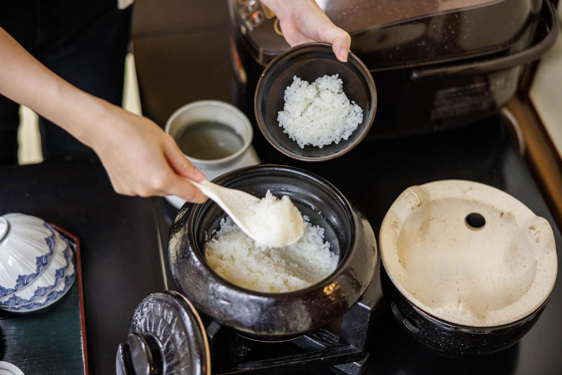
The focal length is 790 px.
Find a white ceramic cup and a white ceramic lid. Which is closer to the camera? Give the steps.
White ceramic cup: pixel (218, 117), depth ≈ 115.2 cm
White ceramic lid: pixel (468, 252), depth ≈ 102.8 cm
Depths: 102.8 < 115.2
Answer: white ceramic lid
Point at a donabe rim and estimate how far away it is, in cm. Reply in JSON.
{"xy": [274, 294], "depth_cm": 82.4}
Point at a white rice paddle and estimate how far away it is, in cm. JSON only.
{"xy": [246, 212], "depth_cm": 89.5}
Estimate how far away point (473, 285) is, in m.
0.998
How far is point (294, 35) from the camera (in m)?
1.042
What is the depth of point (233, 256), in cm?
92.3
